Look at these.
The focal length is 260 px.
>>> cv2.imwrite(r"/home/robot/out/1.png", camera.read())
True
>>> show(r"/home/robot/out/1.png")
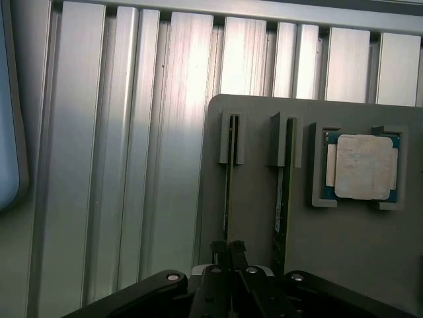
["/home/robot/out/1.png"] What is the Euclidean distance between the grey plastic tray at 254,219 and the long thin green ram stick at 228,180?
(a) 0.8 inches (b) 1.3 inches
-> b
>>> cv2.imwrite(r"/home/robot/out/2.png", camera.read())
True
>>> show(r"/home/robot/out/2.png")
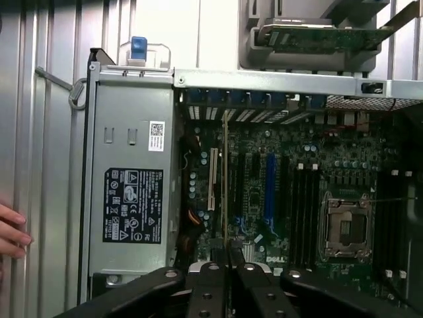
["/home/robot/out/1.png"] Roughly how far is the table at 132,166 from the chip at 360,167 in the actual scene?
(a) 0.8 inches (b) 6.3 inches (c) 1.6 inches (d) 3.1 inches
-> b
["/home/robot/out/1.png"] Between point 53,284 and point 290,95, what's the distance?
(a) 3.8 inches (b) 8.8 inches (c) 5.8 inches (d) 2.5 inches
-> b
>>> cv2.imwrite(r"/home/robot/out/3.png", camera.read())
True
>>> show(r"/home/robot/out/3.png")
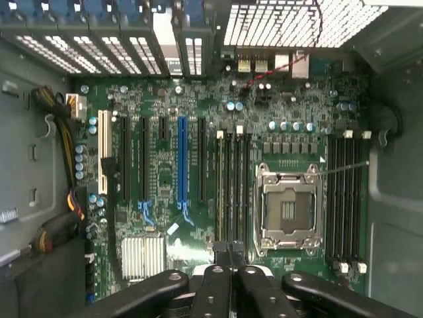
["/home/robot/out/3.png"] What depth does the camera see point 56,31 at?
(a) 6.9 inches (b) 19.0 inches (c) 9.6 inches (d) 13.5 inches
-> a
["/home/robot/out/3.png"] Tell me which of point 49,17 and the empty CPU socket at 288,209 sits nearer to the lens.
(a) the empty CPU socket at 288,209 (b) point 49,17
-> b
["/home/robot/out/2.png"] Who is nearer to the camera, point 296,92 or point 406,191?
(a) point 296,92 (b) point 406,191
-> a
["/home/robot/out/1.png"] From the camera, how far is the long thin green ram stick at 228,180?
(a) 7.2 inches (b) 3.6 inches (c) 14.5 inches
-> a
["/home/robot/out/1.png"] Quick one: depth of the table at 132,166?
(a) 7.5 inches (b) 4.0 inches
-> a
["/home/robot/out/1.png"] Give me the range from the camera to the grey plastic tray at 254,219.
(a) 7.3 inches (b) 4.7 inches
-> a
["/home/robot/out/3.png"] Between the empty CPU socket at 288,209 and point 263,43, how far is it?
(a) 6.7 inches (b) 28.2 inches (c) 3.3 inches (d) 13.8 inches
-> a
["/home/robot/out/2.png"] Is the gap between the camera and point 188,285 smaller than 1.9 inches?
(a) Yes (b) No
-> b
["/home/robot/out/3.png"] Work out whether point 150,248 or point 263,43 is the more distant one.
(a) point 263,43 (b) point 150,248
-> b
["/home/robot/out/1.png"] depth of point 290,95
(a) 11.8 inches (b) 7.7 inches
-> b
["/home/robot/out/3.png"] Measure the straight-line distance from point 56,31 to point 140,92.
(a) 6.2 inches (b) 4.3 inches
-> b
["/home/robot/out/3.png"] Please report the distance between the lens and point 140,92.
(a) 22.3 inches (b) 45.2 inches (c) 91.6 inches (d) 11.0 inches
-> d
